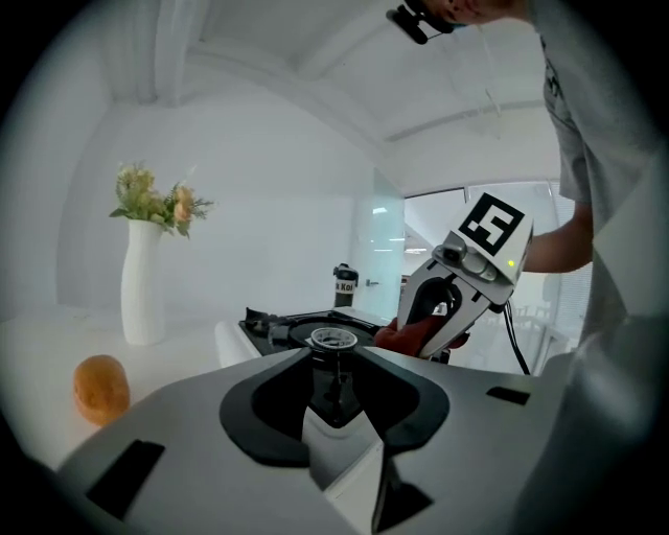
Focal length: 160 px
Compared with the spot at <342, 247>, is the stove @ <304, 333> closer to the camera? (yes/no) yes
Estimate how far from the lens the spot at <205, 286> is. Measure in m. ~0.757 m
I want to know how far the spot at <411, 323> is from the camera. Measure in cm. ~17.5 cm
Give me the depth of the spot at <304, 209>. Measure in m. ~1.152 m
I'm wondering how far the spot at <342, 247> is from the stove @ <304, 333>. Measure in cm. ~128.7 cm
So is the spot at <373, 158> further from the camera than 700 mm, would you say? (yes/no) yes
